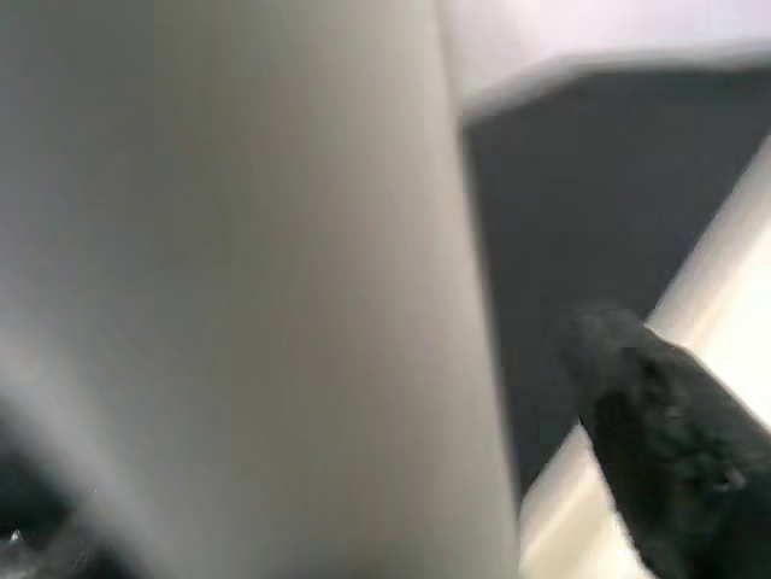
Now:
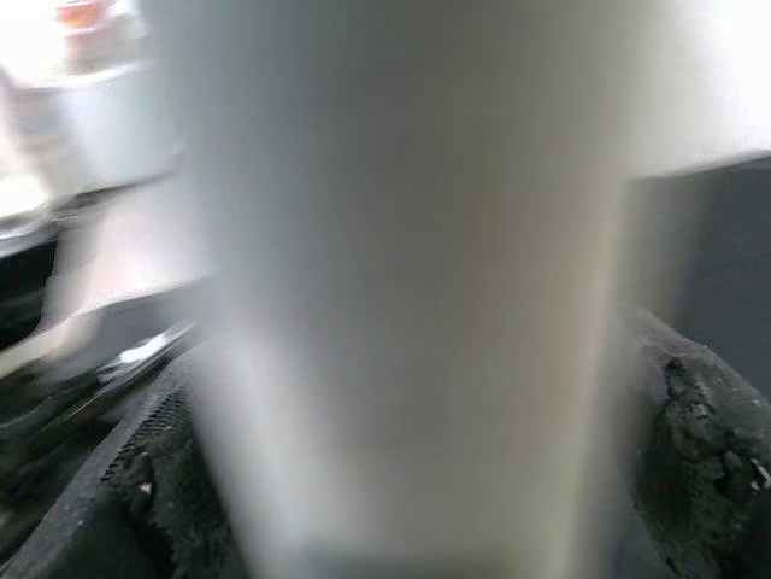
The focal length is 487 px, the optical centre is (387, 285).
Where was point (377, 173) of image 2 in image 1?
out of view
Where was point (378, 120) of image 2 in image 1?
out of view
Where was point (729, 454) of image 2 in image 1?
moved
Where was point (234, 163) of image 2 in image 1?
out of view
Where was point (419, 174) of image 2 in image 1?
out of view
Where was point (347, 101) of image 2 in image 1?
out of view
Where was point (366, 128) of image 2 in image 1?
out of view
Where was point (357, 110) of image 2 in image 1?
out of view
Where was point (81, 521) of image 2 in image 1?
out of view
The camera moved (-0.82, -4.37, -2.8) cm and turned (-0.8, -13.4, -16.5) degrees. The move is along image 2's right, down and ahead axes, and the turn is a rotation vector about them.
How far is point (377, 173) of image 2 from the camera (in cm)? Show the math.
In image 1: out of view, so can't triangulate
Depth ≈ 4.5 cm
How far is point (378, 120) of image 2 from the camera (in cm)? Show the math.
In image 1: out of view, so can't triangulate
Depth ≈ 4.2 cm
